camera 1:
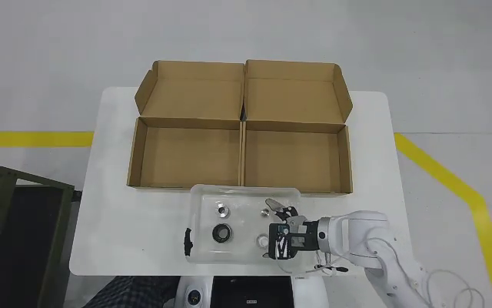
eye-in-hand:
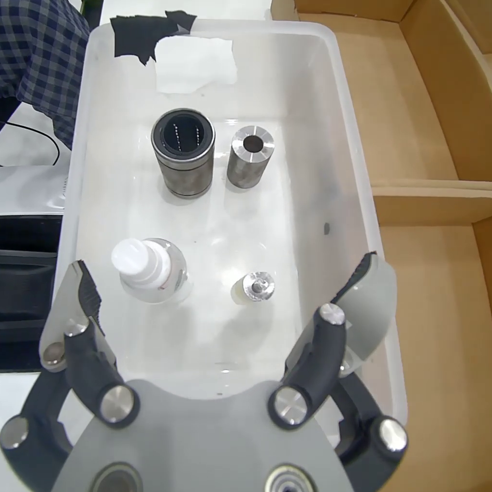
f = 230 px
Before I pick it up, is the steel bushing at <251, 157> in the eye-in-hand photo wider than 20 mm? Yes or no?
yes
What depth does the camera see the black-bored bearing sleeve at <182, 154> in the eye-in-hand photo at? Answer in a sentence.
Measured from the camera, the black-bored bearing sleeve at <182, 154> in the eye-in-hand photo is 180 mm away.
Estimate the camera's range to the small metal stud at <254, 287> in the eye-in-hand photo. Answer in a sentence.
Seen from the camera, the small metal stud at <254, 287> in the eye-in-hand photo lies at a depth of 181 mm.
